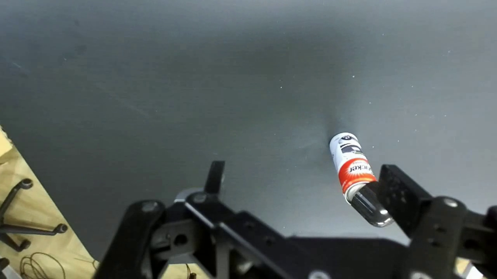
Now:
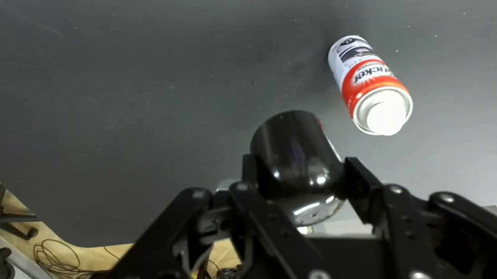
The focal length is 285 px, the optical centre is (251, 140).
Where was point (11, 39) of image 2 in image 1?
[110, 109]
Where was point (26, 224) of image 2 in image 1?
[20, 236]
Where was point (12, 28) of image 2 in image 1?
[113, 103]
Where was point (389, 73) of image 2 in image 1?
[370, 171]
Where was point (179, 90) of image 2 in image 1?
[223, 153]
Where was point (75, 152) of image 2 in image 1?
[130, 188]
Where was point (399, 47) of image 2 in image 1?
[379, 142]
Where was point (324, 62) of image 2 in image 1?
[327, 146]
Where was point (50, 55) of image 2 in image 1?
[135, 122]
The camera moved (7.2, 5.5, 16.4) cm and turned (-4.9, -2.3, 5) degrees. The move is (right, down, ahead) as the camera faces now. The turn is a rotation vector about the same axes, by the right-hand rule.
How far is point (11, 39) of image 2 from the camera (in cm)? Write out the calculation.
Same point in image 1: (110, 109)
Lens distortion: small
With the camera's turn undone = (110, 109) rotated by (4.9, 2.3, -5) degrees = (119, 97)
Disparity in x = 119 - 11 = 108 px
Pixels from centre = 119 - 251 = -132 px
Depth = (focal length · move right - pixels from centre · move ahead) / disparity = (285 · 7.2 - (-132) · 16.4) / 108 = (2052 - (-2164.8)) / 108 = 4216.8 / 108 = 39.0 cm
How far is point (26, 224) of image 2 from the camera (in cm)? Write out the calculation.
Same point in image 1: (20, 236)
Lens distortion: small
With the camera's turn undone = (20, 236) rotated by (4.9, 2.3, -5) degrees = (52, 225)
Disparity in x = 52 - 26 = 26 px
Pixels from centre = 52 - 251 = -199 px
Depth = (focal length · move right - pixels from centre · move ahead) / disparity = (285 · 7.2 - (-199) · 16.4) / 26 = (2052 - (-3263.6)) / 26 = 5315.6 / 26 = 204.4 cm
